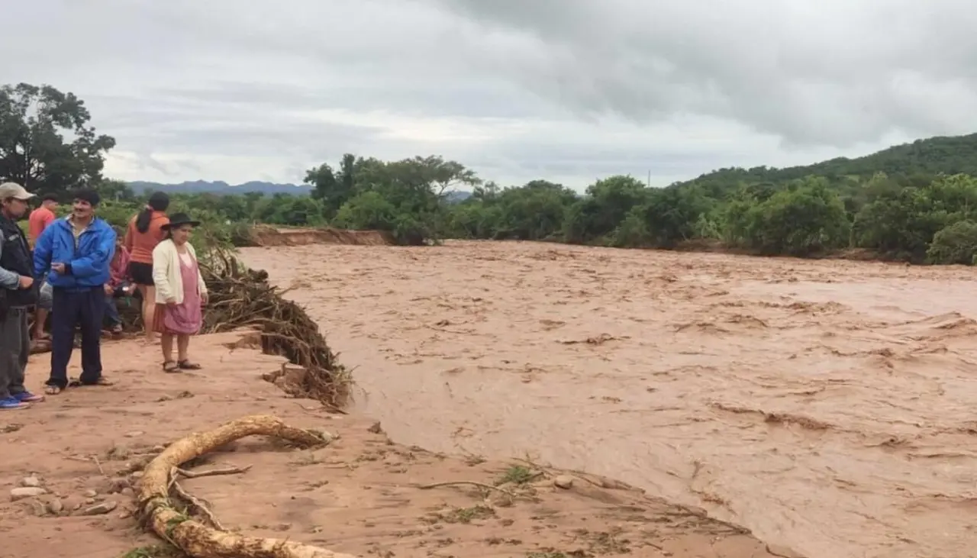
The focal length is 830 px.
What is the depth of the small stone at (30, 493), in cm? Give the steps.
Endpoints: (10, 495), (45, 489)
True span ≈ 19.0 cm
Apparent span = √((45 - 10)² + (495 - 489)²) = 36 px
Distance from the camera = focal length × true span / apparent span = 830 × 19.0 / 36 = 438.1 cm
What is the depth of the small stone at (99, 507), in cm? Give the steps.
Endpoints: (82, 514), (116, 503)
True span ≈ 18.5 cm
Apparent span = √((116 - 82)² + (514 - 503)²) = 36 px
Distance from the camera = focal length × true span / apparent span = 830 × 18.5 / 36 = 426.5 cm
